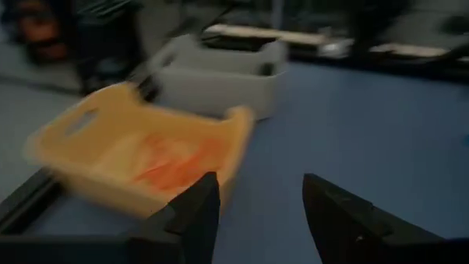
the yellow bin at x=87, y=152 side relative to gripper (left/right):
Left.
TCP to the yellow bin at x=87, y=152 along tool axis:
0.194 meters.
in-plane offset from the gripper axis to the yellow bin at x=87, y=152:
Left 0.203 meters / down 0.063 meters.
